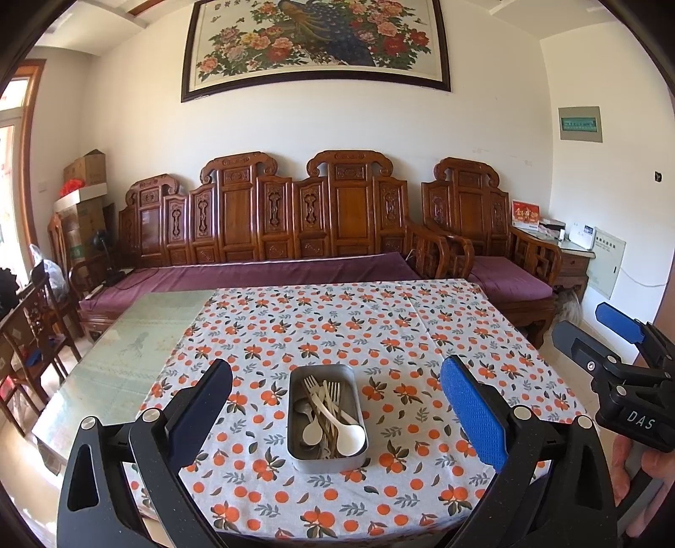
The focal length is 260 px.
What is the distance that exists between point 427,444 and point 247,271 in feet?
4.10

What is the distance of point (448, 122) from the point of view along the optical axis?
1.36 meters

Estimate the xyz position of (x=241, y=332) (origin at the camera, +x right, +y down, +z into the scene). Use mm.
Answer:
(-267, 128, 681)

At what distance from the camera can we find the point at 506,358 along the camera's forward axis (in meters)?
0.54

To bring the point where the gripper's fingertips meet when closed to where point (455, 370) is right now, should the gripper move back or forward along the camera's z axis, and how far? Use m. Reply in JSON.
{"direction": "back", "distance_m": 0.030}

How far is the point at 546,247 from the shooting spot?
116.5 centimetres

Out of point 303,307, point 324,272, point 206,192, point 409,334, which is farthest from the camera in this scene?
point 206,192

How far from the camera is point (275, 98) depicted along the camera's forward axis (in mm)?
1277

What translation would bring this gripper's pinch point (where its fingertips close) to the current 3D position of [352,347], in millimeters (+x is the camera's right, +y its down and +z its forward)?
(39, 116, 495)

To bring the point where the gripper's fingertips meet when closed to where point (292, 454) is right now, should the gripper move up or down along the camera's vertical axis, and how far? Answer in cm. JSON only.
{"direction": "down", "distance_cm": 21.7}

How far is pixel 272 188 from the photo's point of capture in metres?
1.47

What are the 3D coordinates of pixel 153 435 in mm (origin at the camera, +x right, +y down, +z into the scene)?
(-57, 46, 55)

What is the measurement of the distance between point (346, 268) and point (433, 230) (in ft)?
1.72

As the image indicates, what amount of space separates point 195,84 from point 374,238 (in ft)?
5.39

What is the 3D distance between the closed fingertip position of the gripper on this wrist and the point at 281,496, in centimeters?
33.4

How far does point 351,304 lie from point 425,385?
37.7 cm

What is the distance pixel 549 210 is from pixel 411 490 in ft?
7.64

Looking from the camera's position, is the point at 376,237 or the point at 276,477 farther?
the point at 376,237

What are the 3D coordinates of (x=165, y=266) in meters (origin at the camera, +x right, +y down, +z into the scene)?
(-1.198, -0.144, 1.525)

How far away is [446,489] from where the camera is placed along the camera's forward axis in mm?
284

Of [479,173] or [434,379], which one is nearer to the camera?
[434,379]

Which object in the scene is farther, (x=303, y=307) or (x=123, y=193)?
(x=123, y=193)

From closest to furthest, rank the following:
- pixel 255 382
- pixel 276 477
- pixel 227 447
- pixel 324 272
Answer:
pixel 276 477 → pixel 227 447 → pixel 255 382 → pixel 324 272

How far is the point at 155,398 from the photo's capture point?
1.433ft

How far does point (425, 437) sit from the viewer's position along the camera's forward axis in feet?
1.26

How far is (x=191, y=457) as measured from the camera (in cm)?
6.7

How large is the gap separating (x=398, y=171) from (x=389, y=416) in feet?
4.84
